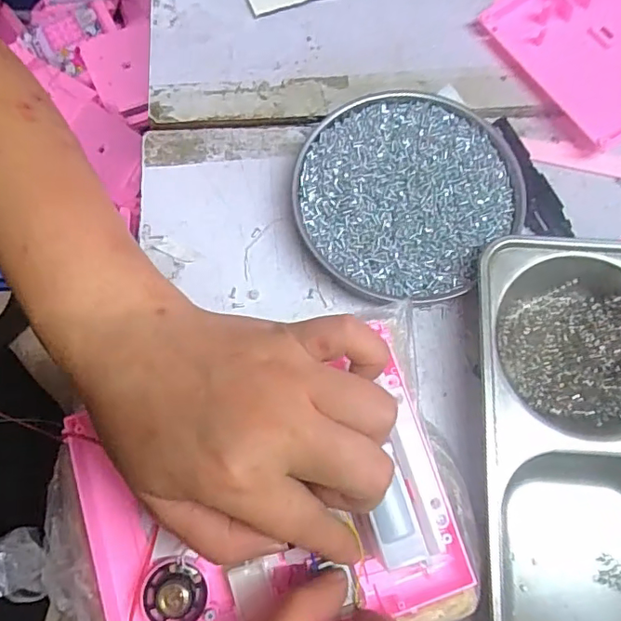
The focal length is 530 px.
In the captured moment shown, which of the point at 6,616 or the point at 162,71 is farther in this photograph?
the point at 162,71

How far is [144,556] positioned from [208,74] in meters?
0.295

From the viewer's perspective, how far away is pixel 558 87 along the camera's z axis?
1.183 feet

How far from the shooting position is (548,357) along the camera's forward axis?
295 millimetres

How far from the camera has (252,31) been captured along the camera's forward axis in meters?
0.370

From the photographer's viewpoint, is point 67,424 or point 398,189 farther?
point 398,189

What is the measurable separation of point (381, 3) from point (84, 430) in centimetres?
34.1

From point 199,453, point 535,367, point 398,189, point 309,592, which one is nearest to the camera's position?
point 199,453

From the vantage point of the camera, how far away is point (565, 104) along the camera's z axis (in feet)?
1.181

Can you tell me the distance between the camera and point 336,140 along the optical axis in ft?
1.084

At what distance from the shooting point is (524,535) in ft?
0.946

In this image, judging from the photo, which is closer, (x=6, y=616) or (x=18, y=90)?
(x=18, y=90)

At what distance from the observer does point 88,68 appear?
2.922 ft

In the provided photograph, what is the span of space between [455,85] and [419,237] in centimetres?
11.4

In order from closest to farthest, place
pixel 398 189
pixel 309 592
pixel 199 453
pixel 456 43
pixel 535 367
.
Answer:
pixel 199 453, pixel 309 592, pixel 535 367, pixel 398 189, pixel 456 43

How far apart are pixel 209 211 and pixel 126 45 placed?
68.1cm

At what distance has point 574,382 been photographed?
0.292 meters

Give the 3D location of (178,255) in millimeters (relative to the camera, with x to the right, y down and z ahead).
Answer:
(-82, -34, 332)

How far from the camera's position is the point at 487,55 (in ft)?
1.206

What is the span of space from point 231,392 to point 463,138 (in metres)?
0.230

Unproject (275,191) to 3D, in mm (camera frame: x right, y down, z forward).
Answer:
(-23, -77, 346)

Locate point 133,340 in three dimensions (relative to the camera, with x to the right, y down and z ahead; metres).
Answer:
(-0.070, 0.012, 0.212)

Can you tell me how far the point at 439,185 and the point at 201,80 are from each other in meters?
0.174
